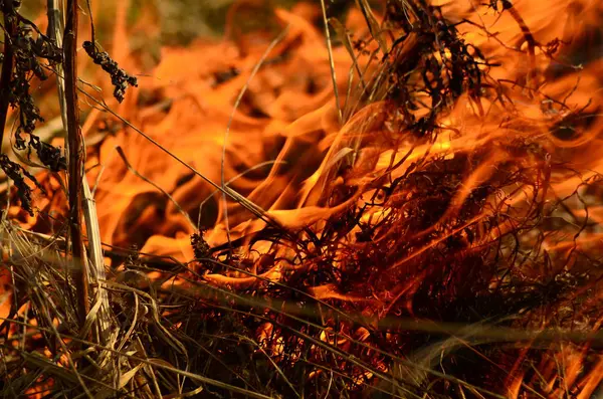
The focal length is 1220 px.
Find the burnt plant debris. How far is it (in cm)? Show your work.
Pixel: (111, 69)
Endpoints: (86, 41), (126, 88)
Size in the image = sqrt((126 - 86)**2 + (88 - 41)**2) = 62 px
Physical size ~ 4.5 cm
Distance = focal length * physical size / size in the image = 1220 * 4.5 / 62 = 88.5 cm
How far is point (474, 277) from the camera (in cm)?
109.3
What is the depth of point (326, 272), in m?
1.083
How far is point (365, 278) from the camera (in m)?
1.081
